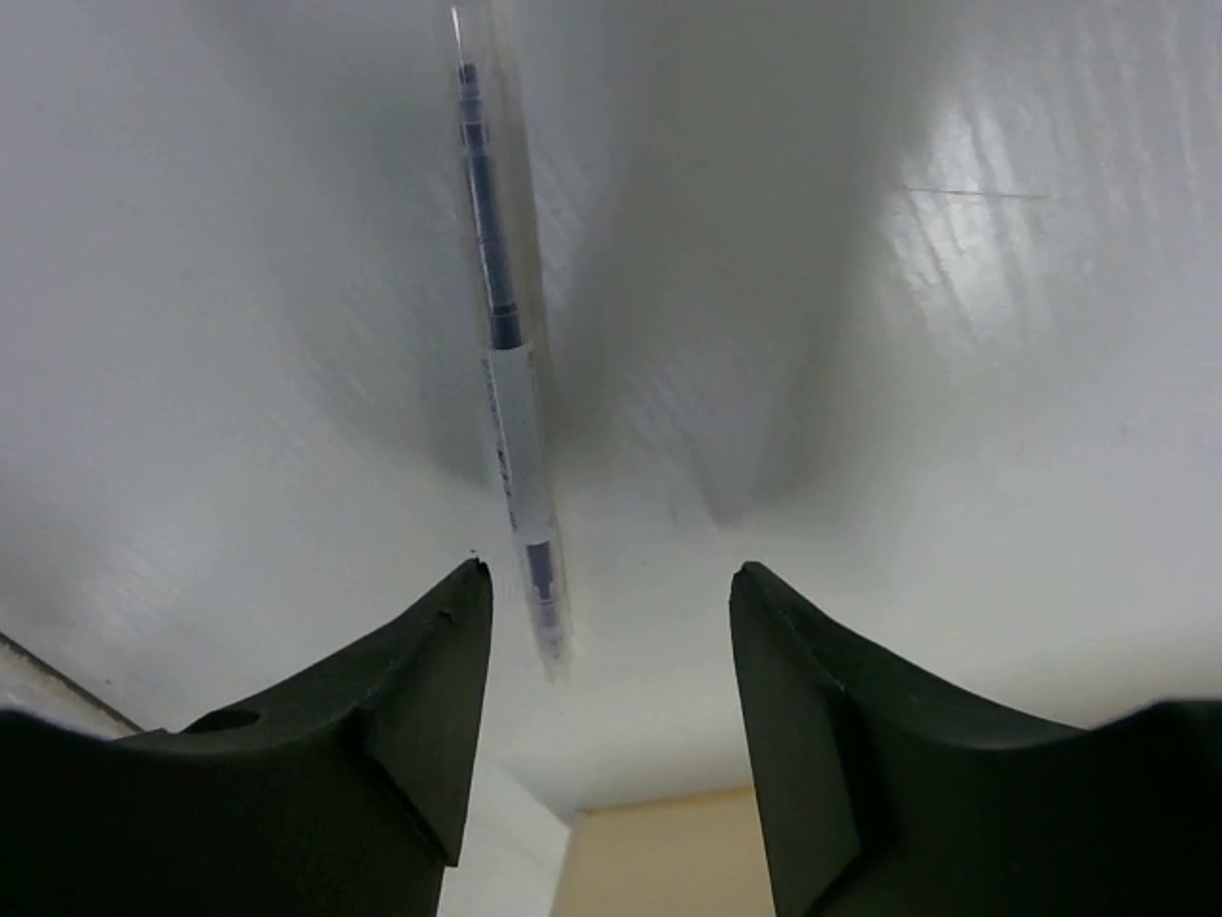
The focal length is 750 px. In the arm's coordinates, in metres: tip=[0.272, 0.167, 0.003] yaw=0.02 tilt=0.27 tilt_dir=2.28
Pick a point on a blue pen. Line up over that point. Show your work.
Blue pen: at (510, 354)
Where the gripper would land: (627, 510)
Error right in the picture ≈ -0.023 m
Error up in the picture ≈ 0.037 m
Picture right, in the arm's axes = (cos(yaw), sin(yaw)) = (cos(0.02), sin(0.02)) = (1.000, 0.020)
Picture up, in the arm's axes = (-sin(yaw), cos(yaw)) = (-0.020, 1.000)
Move = error right * picture right + error up * picture up = -0.023 * (1.000, 0.020) + 0.037 * (-0.020, 1.000) = (-0.024, 0.037) m
New position = tip + move = (0.272, 0.167) + (-0.024, 0.037) = (0.248, 0.204) m
Distance to move = sqrt((-0.024)^2 + 0.037^2) = 0.044 m
Lined up already (within 0.02 m)? 0.044 >= 0.02, so no
